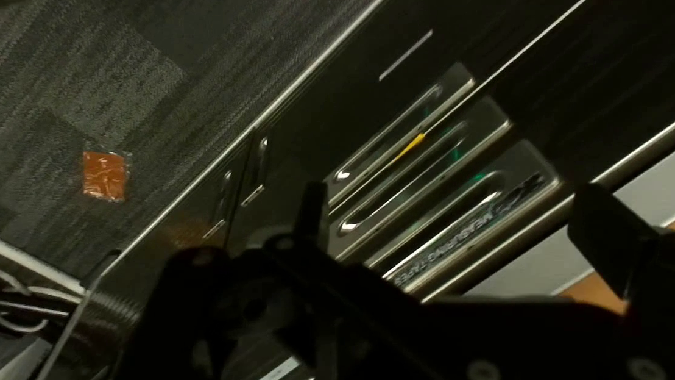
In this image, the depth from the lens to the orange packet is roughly 1.3 metres.
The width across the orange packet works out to 0.1 metres.
